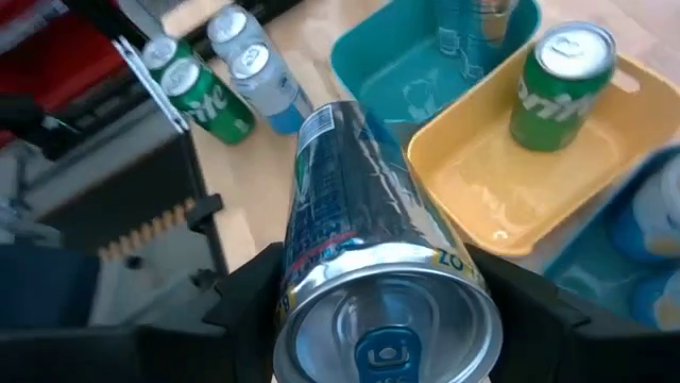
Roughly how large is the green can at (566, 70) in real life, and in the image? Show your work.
Physical size ~ 12.4 cm
Endpoints: (522, 145), (594, 25)
Size in pixels = sqrt((594 - 522)**2 + (145 - 25)**2) = 140 px
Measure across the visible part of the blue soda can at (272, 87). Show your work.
Physical size ~ 5.8 cm
Endpoints: (252, 105), (290, 73)
Size in pixels = sqrt((290 - 252)**2 + (105 - 73)**2) = 50 px
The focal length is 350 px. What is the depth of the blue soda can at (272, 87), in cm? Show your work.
Depth = focal length * physical size / size in pixels = 350 * 5.8 / 50 = 40.6 cm
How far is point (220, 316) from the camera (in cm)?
6.2
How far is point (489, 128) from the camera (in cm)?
38.4
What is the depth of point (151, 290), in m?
1.418
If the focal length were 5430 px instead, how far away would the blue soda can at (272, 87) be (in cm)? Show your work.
Depth = focal length * physical size / size in pixels = 5430 * 5.8 / 50 = 629.9 cm
